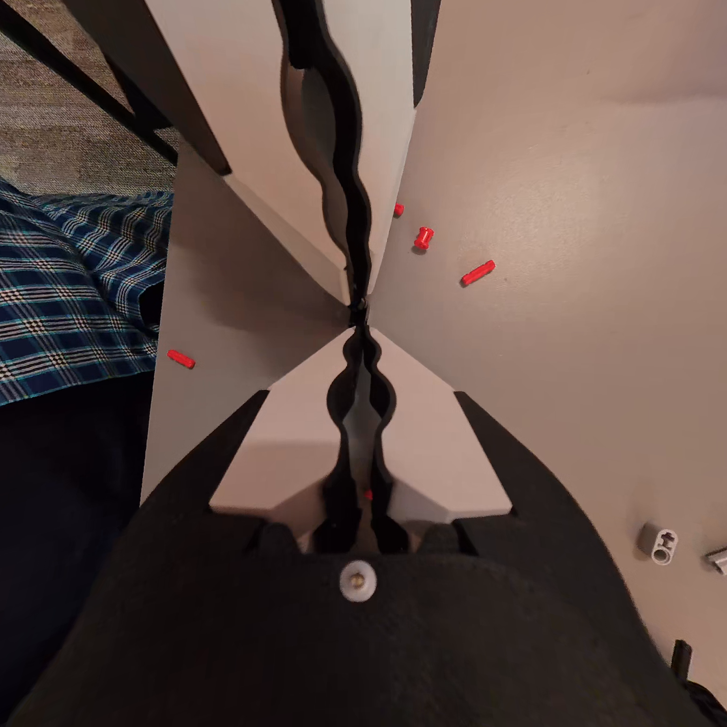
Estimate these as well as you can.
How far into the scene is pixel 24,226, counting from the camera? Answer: ~18.5 cm.
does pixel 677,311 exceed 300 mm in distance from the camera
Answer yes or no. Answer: No.
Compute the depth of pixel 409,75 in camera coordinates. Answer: ~9.0 cm.
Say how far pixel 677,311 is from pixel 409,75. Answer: ~14.5 cm.
